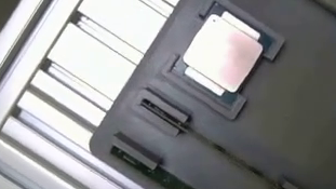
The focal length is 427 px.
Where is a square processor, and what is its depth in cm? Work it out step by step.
Pixel: (224, 55)
Endpoints: (207, 78), (243, 23)
Size in the image = sqrt((243 - 207)^2 + (78 - 23)^2) = 66 px
Physical size: about 4.3 cm
Distance from the camera = focal length * physical size / size in the image = 427 * 4.3 / 66 = 27.8 cm
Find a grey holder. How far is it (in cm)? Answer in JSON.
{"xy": [320, 119], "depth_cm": 29.2}
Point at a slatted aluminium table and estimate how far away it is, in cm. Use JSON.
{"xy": [81, 75], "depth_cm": 29.9}
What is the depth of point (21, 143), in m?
0.302
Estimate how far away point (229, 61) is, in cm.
27.7
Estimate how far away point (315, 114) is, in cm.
29.2
